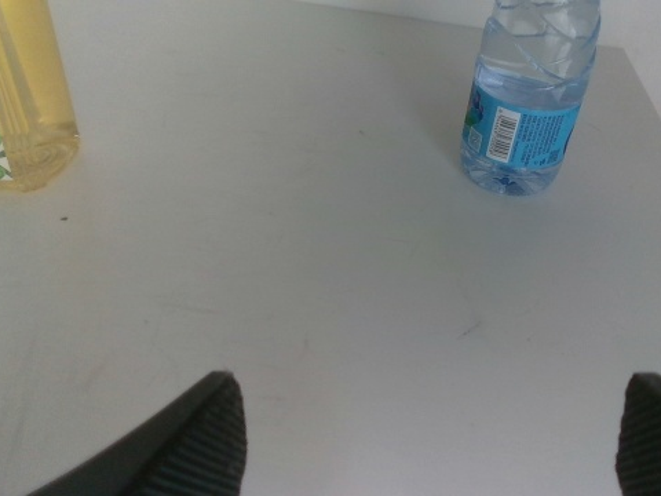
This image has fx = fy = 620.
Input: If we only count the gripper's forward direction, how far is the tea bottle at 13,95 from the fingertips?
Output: Looks like 220 millimeters.
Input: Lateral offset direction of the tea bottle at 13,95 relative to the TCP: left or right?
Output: I'd say left.
